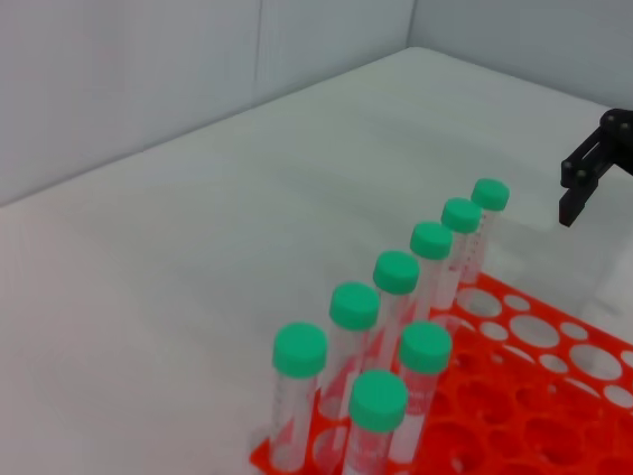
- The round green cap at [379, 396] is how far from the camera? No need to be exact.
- The depth is 25 centimetres.
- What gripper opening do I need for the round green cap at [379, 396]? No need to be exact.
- Looks like 2 centimetres.
